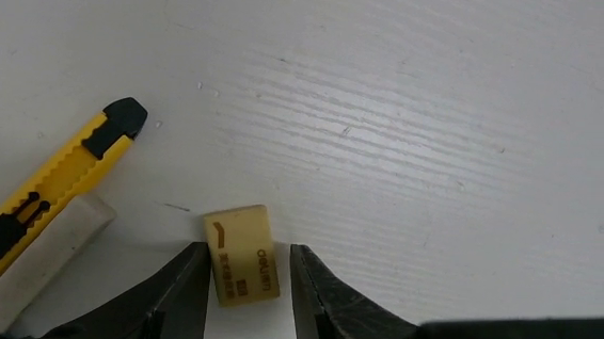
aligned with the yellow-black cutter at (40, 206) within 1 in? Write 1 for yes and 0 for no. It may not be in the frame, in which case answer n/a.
0
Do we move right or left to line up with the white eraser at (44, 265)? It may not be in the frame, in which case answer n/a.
Left.
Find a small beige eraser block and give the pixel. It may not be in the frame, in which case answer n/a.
(242, 256)
